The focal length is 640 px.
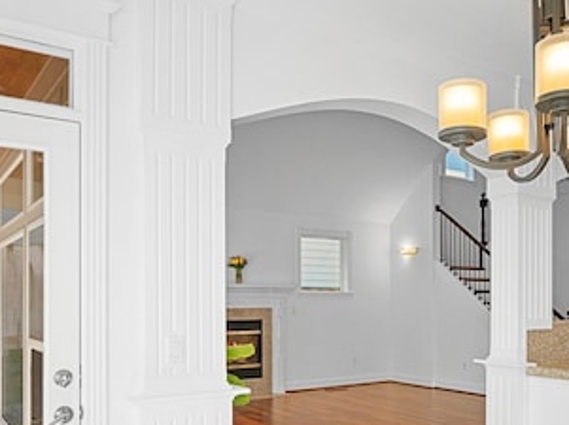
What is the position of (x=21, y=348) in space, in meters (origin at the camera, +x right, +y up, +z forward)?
(-1.02, -0.54, 2.61)

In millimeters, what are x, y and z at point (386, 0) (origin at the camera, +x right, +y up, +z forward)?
(506, 1014, 3208)

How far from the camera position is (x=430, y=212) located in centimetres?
964

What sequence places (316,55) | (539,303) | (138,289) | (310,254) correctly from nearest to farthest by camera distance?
(138,289) → (316,55) → (539,303) → (310,254)

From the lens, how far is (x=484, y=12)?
3.28m

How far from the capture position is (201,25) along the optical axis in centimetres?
297

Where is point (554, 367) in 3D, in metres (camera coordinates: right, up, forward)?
(1.64, -0.94, 3.66)

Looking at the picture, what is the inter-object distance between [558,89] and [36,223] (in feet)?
6.53

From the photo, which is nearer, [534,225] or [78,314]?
[78,314]

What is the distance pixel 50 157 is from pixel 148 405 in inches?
41.6

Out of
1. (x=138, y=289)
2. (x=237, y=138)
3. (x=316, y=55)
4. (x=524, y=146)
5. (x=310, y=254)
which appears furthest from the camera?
(x=310, y=254)

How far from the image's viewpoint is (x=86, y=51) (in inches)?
109

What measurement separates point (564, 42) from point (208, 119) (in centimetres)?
164

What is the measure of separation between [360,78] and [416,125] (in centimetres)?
66

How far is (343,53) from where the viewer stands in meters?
3.46

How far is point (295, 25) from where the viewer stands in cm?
331

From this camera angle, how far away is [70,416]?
2567mm

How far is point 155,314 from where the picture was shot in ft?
8.90

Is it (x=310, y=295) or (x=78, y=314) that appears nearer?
(x=78, y=314)

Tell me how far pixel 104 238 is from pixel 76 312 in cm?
32

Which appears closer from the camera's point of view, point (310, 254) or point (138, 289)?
point (138, 289)

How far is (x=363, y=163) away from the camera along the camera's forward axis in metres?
9.00

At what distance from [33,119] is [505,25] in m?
2.36
